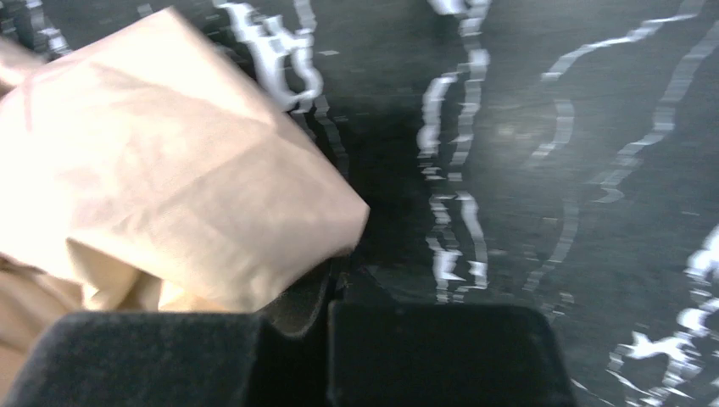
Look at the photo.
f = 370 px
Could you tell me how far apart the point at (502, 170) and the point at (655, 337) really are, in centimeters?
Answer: 9.5 centimetres
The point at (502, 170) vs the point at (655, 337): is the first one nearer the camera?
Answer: yes
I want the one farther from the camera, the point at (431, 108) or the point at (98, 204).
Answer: the point at (431, 108)
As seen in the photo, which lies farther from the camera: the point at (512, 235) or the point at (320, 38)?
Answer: the point at (512, 235)
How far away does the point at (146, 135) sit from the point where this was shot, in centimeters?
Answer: 9.3 centimetres
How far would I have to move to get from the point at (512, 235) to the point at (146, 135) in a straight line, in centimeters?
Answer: 11.9 centimetres
